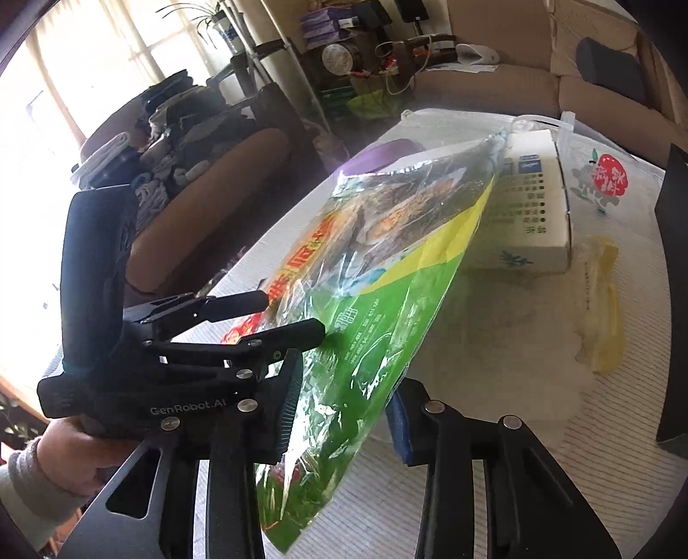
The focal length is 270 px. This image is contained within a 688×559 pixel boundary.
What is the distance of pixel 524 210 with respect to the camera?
0.127 metres

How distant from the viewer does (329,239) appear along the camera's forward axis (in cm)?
21.8

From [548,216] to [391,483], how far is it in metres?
0.203

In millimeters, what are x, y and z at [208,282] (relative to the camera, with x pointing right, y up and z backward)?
(-408, 11, -774)

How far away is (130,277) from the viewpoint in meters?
0.593

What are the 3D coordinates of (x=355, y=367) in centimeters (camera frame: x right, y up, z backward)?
(0.9, -3.8, -12.1)

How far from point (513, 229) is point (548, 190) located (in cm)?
4.2

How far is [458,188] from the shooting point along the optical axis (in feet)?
0.462

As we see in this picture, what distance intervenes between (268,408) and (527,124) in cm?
54.3

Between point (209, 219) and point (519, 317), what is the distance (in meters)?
0.789

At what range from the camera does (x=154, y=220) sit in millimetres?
647

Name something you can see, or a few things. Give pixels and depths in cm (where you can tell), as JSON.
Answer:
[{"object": "yellow bag", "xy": [603, 301]}, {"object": "white tissue box", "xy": [537, 202], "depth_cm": 12.3}, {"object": "striped tablecloth", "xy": [589, 446]}, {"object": "purple lid", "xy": [387, 155], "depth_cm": 26.3}, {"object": "pack", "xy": [387, 279], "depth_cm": 14.0}, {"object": "printed plastic bag", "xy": [603, 180]}]

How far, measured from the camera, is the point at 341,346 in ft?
0.449

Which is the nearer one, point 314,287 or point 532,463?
point 532,463

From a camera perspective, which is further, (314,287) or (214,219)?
(214,219)

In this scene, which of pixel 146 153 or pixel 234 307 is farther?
pixel 146 153

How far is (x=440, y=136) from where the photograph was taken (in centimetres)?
39.7

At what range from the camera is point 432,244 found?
0.426 feet
